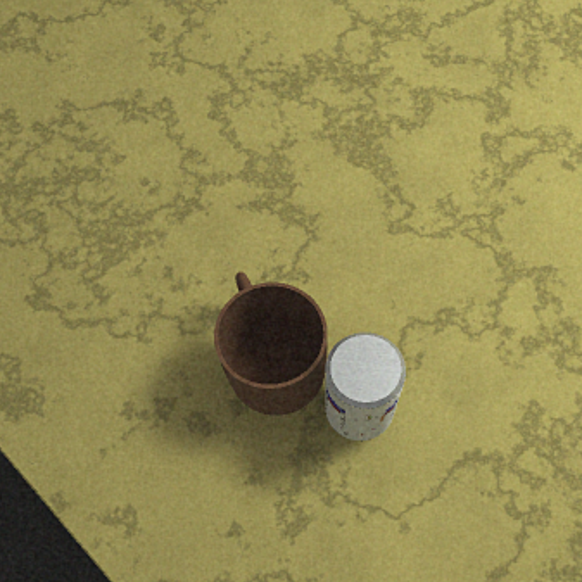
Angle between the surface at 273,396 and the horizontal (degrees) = 90
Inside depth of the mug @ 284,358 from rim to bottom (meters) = 0.09
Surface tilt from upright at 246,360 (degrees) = 89
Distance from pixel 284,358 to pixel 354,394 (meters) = 0.15
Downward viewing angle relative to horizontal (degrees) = 66
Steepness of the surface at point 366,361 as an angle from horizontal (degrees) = 0
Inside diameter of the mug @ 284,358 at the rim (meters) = 0.09
